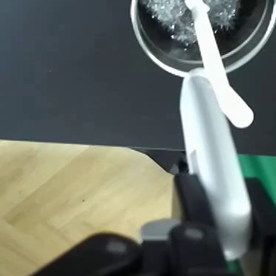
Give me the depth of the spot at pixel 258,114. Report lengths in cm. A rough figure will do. 63
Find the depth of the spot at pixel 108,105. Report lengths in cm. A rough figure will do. 61
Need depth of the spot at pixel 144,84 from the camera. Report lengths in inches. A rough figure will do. 24
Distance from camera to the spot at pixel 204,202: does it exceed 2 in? yes
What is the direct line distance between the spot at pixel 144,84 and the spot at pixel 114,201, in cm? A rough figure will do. 109
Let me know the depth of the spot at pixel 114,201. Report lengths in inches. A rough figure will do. 65
